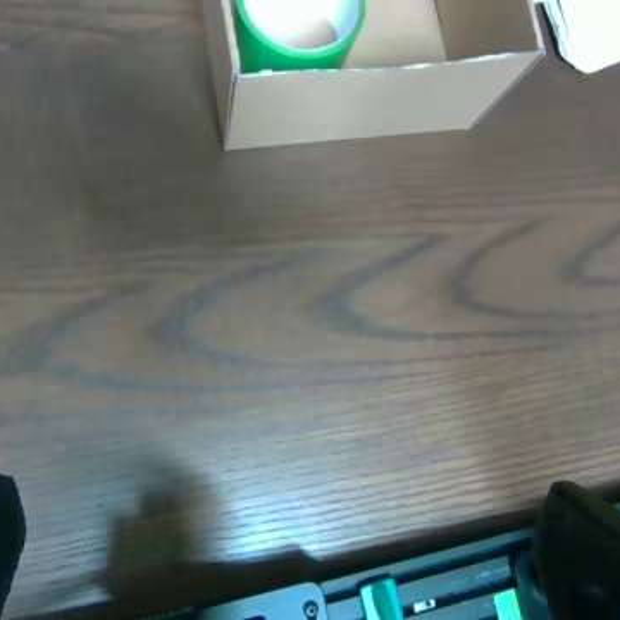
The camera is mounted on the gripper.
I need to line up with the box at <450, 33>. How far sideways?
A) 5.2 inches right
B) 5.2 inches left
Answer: A)
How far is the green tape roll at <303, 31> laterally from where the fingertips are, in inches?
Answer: 0.8 inches right
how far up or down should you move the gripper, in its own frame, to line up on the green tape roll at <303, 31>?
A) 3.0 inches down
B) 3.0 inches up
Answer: B)
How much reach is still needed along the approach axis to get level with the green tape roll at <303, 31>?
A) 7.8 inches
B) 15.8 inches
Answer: B)
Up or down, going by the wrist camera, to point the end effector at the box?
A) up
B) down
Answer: A)
